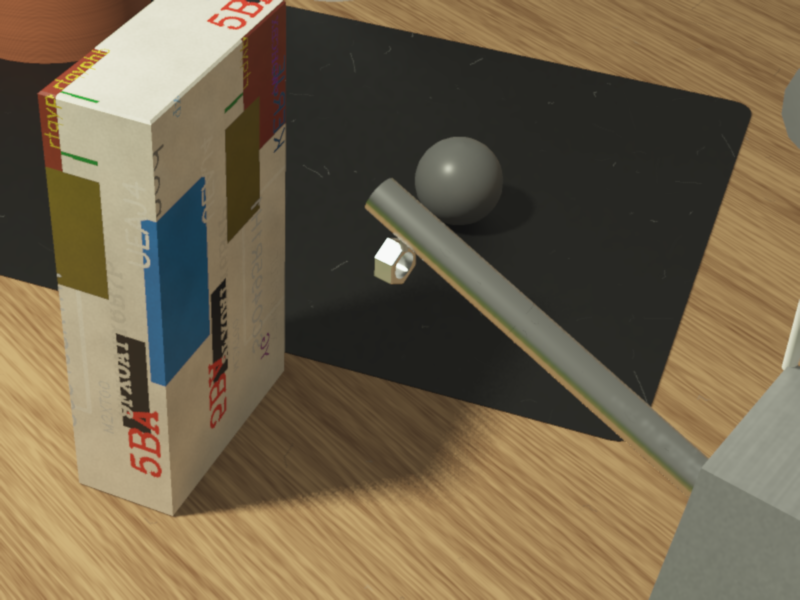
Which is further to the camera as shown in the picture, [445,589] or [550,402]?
[550,402]

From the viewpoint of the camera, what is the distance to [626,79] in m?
0.820

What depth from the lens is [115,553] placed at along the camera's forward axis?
0.536 metres

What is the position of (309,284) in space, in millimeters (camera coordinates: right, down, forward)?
(-39, -7, 663)

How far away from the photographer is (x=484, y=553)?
54.4cm

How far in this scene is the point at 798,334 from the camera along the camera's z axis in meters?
0.192

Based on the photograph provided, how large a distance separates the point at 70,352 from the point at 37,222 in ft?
0.597

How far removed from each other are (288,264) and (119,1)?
214 mm

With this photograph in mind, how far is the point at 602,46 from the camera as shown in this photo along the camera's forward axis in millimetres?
849

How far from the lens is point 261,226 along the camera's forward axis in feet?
1.813

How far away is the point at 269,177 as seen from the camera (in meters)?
0.547

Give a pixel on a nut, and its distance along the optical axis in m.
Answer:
(394,262), 0.360 m

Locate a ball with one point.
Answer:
(459,180)

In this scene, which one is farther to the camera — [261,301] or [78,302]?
[261,301]

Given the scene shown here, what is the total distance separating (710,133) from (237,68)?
1.157 feet

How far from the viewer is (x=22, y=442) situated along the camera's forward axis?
0.577 m

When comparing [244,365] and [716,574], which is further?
[244,365]

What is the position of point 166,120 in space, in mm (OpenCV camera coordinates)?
(-70, -54, 460)

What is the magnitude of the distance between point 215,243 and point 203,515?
0.102m
